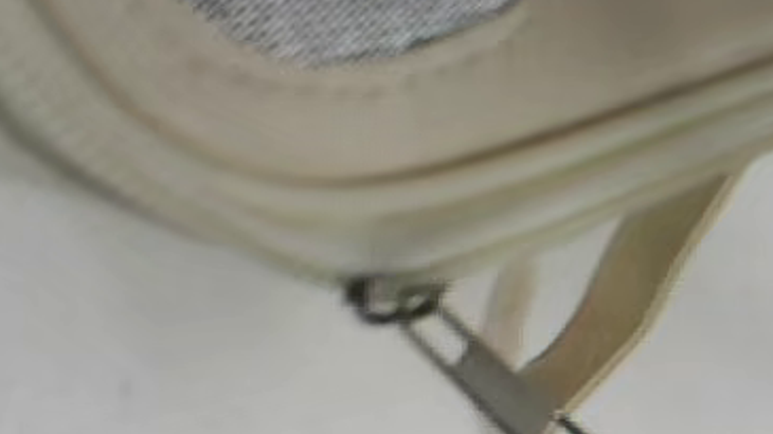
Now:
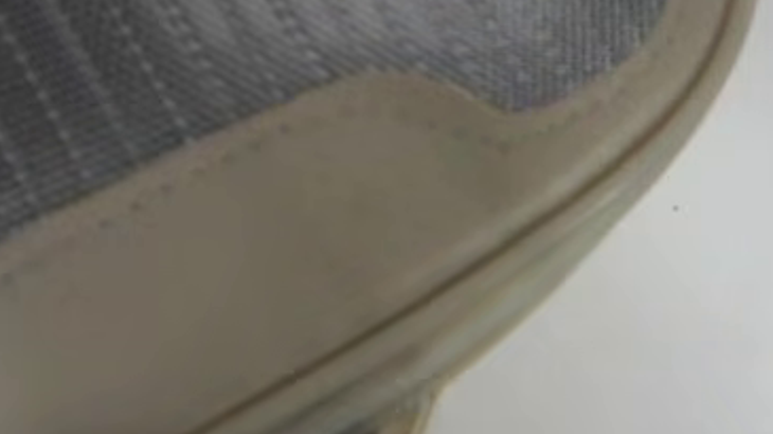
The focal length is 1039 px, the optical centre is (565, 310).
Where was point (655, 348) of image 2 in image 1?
out of view
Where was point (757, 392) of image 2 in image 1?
out of view
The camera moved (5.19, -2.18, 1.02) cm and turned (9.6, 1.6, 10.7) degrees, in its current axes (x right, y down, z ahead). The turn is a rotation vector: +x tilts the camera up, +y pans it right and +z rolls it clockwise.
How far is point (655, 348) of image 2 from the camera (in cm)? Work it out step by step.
Match in image 1: out of view, so can't triangulate
Depth: about 28.9 cm
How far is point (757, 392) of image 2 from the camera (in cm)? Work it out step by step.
Match in image 1: out of view, so can't triangulate
Depth: about 29.9 cm
